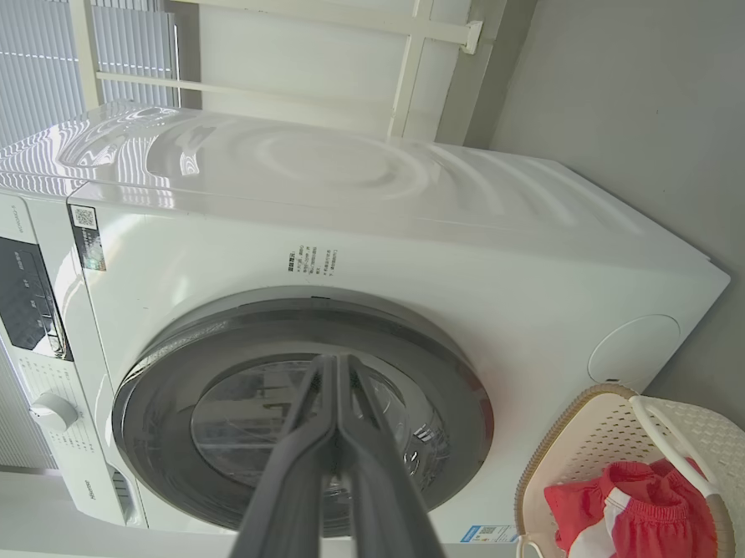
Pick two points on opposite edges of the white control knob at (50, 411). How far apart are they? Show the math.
Physical size: about 5.2 cm
Endpoints: (38, 399), (67, 427)
Size in pixels = sqrt((67 - 38)^2 + (427 - 399)^2) = 40 px
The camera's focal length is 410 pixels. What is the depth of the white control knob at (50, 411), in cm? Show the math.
Depth = focal length * physical size / size in pixels = 410 * 5.2 / 40 = 53.3 cm
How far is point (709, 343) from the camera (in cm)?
43.3
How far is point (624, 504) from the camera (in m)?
0.390
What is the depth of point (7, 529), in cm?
164.3
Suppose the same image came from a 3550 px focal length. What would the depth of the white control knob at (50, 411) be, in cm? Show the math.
Depth = focal length * physical size / size in pixels = 3550 * 5.2 / 40 = 461.5 cm
